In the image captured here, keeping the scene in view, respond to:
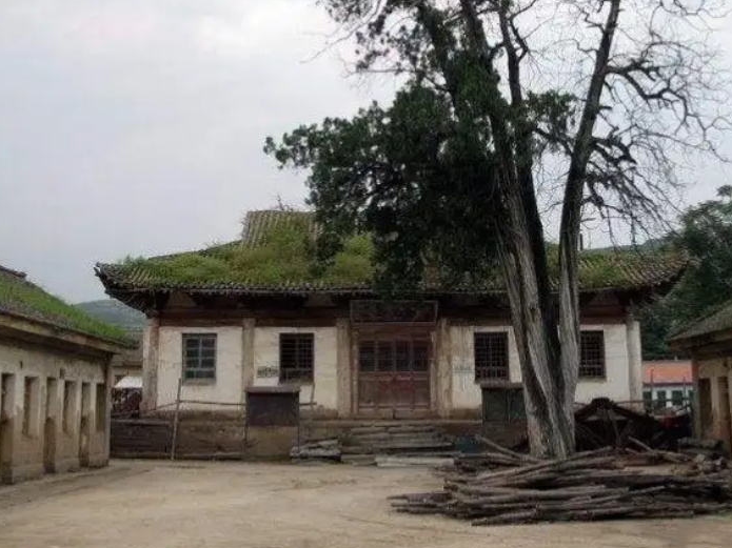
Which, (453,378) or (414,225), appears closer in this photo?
(414,225)

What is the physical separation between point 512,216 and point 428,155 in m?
1.96

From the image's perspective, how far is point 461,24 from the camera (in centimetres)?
1855

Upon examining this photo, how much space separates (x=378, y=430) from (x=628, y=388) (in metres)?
7.22

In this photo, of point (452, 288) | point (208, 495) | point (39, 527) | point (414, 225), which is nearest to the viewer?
point (39, 527)

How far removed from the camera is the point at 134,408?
106 feet

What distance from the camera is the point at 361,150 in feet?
57.8

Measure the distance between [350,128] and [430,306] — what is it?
10.2m

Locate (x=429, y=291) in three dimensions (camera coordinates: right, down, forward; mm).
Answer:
(1730, 485, 26425)

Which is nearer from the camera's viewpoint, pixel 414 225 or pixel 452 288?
pixel 414 225

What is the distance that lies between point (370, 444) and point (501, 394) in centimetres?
367

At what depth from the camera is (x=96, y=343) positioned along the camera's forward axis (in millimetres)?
21106

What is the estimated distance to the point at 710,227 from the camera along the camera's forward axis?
119 feet

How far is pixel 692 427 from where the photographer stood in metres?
24.0

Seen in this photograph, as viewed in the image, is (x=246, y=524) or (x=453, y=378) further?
(x=453, y=378)

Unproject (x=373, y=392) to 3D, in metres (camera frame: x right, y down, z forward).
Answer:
(0.20, 3.31, 26.99)

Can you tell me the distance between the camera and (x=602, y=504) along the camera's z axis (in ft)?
39.0

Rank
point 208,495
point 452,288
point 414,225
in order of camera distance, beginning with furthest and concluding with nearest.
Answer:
1. point 452,288
2. point 414,225
3. point 208,495

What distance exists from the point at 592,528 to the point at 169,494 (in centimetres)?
735

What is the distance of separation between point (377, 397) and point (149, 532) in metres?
16.2

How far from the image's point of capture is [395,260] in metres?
20.2

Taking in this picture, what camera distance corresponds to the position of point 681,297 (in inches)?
1544

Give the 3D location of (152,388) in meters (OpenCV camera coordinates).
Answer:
(-5.98, 3.20, 26.92)
